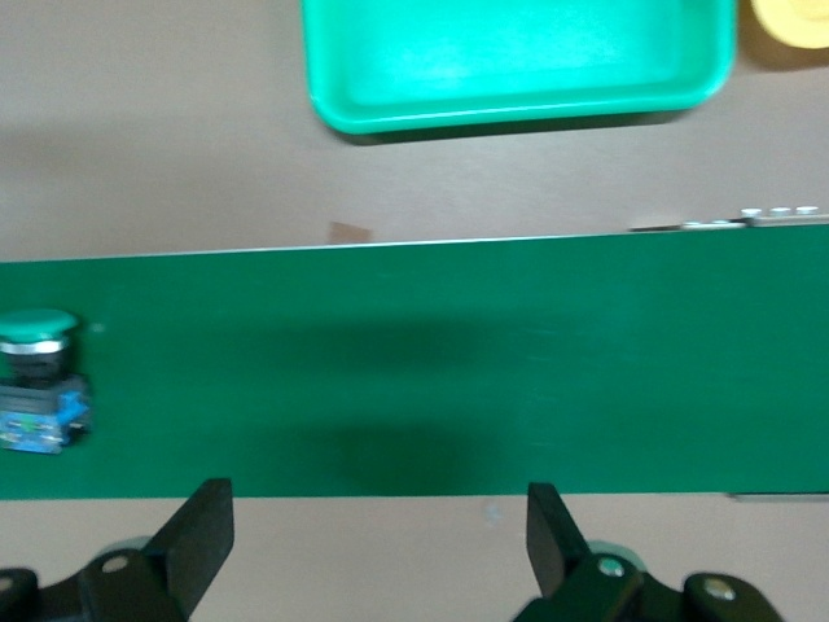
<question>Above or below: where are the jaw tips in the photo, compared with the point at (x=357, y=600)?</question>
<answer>above</answer>
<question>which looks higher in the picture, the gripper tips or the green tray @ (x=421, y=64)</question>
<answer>the green tray @ (x=421, y=64)</answer>
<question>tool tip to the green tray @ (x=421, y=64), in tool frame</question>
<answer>0.015 m right, 0.201 m up, 0.183 m forward</answer>
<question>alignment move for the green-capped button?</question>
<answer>0.203 m left, 0.040 m up</answer>
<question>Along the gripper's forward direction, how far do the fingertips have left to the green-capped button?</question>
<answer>0.121 m</answer>
